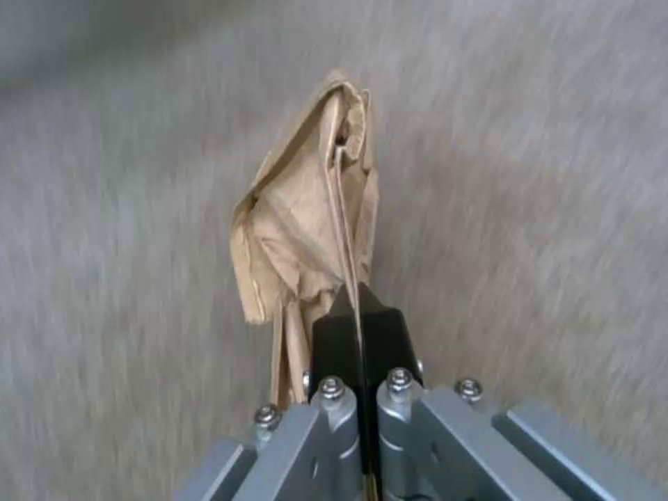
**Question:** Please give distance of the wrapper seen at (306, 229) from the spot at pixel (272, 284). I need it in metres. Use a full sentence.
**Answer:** Going straight from the wrapper seen at (306, 229) to the spot at pixel (272, 284) covers 0.028 metres.

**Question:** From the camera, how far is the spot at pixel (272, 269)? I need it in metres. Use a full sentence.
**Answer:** The spot at pixel (272, 269) lies at roughly 0.151 metres from the camera.

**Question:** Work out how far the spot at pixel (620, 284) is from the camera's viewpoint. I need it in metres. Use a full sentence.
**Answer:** The estimated depth of the spot at pixel (620, 284) from the camera is 0.187 metres.

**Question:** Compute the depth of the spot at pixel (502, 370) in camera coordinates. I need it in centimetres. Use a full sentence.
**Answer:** The spot at pixel (502, 370) has a depth from the camera of 17.0 centimetres.

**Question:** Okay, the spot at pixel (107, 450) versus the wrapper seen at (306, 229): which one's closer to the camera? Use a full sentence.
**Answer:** Looking at the spot at pixel (107, 450) and the wrapper seen at (306, 229), what sits nearer the lens is the wrapper seen at (306, 229).

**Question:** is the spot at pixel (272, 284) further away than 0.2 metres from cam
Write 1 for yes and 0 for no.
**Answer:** 0

